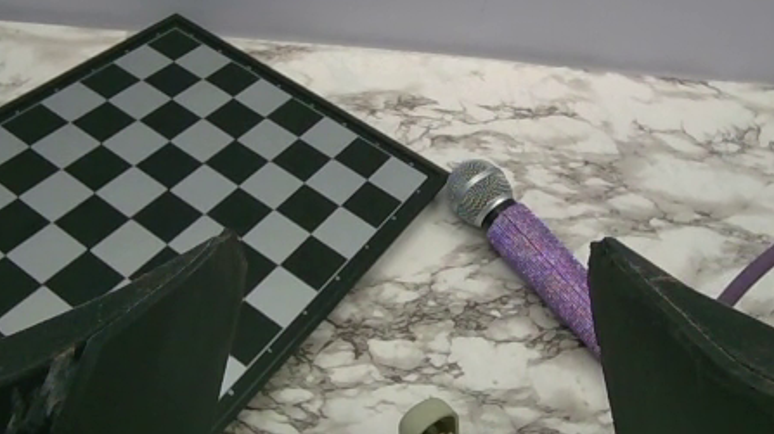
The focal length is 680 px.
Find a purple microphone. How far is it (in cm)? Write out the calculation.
Position in the image: (478, 187)
Opposite edges: (516, 272), (553, 235)
Apparent size = sqrt((553 - 516)**2 + (272 - 235)**2) = 52 px
Physical size ~ 4.0 cm
Depth = focal length * physical size / apparent size = 680 * 4.0 / 52 = 52.3 cm
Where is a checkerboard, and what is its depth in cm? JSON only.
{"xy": [170, 142], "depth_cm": 54.1}
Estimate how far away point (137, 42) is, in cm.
61.4
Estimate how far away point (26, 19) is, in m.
0.64
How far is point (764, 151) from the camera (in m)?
0.70
